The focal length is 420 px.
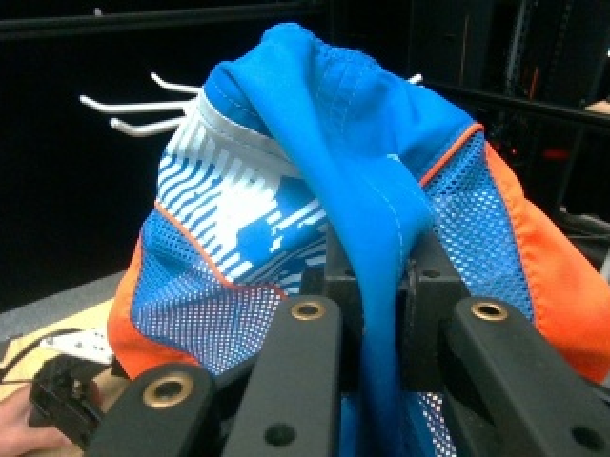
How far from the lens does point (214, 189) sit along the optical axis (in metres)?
0.147

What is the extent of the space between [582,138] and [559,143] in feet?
1.652

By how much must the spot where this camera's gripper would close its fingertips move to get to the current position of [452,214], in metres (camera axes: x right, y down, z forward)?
(0.031, -0.011, 0.017)

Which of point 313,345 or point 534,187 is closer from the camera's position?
point 313,345

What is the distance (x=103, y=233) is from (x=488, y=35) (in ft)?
5.790

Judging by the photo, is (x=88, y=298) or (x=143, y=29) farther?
(x=88, y=298)

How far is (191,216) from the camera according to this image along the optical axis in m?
0.144

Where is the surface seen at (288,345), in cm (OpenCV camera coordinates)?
(-0.2, 1.8, 6.3)

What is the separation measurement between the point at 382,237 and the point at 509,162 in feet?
7.571

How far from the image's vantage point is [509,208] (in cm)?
12.7

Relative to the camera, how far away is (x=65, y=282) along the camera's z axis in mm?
1723

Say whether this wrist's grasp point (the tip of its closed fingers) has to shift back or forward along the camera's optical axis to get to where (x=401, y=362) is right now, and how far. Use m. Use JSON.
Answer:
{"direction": "back", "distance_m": 0.026}

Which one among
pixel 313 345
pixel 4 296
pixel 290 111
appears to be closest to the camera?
pixel 313 345

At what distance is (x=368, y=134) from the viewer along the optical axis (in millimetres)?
133

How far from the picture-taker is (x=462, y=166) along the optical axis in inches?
5.19

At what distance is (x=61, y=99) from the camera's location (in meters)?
1.408

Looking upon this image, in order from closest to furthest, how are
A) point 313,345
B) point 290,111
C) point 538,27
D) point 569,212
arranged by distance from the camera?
point 313,345 → point 290,111 → point 538,27 → point 569,212

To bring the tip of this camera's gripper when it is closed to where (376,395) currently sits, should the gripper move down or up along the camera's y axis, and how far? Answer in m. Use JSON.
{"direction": "down", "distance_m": 0.027}

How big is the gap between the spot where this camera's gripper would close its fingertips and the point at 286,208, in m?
0.034

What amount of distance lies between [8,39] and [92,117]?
370 mm

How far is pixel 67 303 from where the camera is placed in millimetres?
1712

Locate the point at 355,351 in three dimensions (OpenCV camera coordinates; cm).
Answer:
(1.0, 2.4, 8.2)

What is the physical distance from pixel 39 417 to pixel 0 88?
1224 millimetres

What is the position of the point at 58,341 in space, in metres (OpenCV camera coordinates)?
(-0.252, 0.116, 0.440)

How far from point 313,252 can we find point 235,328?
3.6 centimetres

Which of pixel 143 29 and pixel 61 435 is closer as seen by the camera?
pixel 61 435

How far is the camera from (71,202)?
158.6cm
